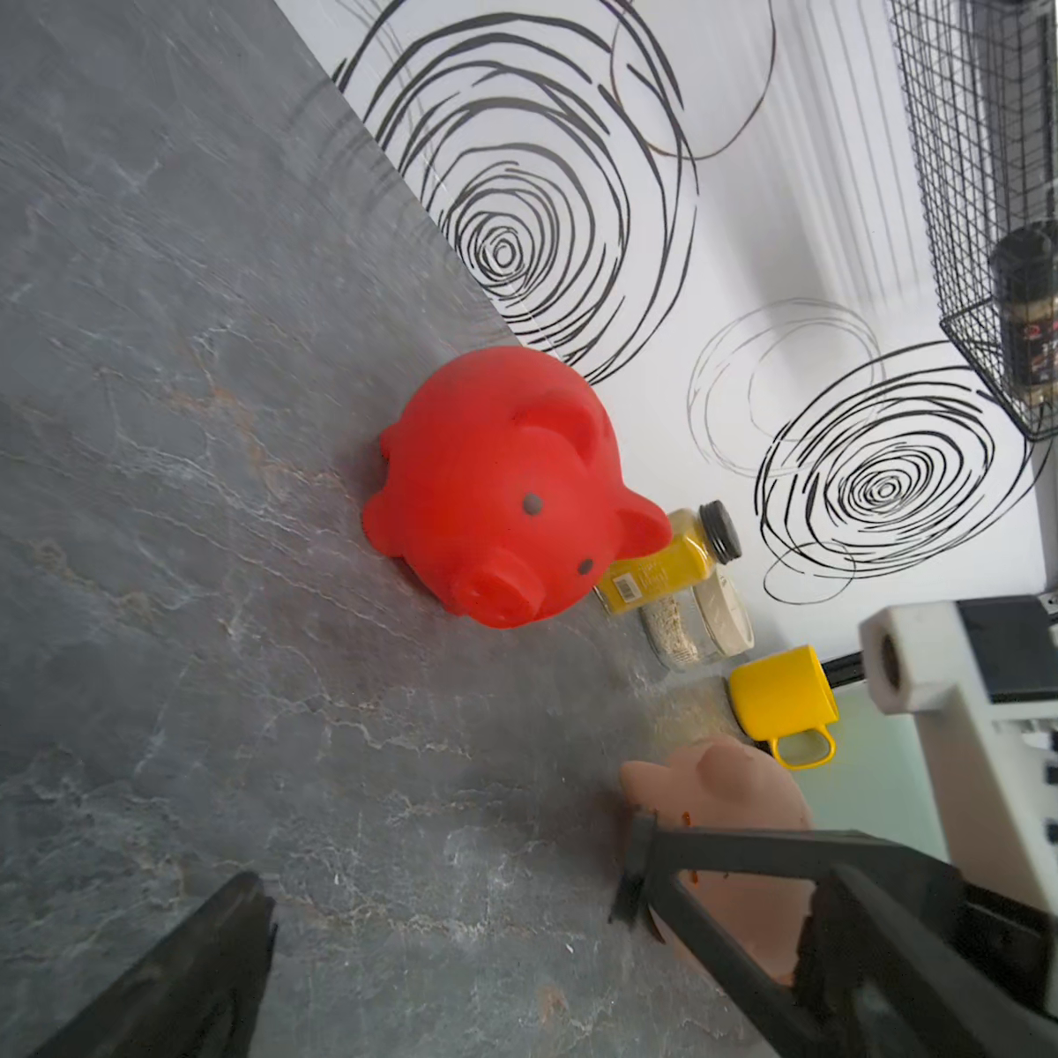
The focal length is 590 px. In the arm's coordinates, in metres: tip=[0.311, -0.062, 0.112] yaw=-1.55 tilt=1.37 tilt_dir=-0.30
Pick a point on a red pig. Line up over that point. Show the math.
Red pig: pixel (498, 484)
Spot straight below the gripper: (155, 943)
Error right in the image ≈ 0.028 m
Error up in the image ≈ 0.127 m
Image right, in the arm's axes = (cos(yaw), sin(yaw)) = (cos(-1.55), sin(-1.55)) = (0.021, -1.000)
Image up, in the arm's axes = (-sin(yaw), cos(yaw)) = (1.000, 0.021)
Move = error right × image right + error up × image up = 0.028 × (0.021, -1.000) + 0.127 × (1.000, 0.021) = (0.128, -0.025) m
Target = tip + move = (0.311, -0.062) + (0.128, -0.025) = (0.439, -0.087) m
Distance to move = √(0.128² + (-0.025)²) = 0.130 m
Lined up before the move (within 0.02 m)? 0.130 ≥ 0.02, so no
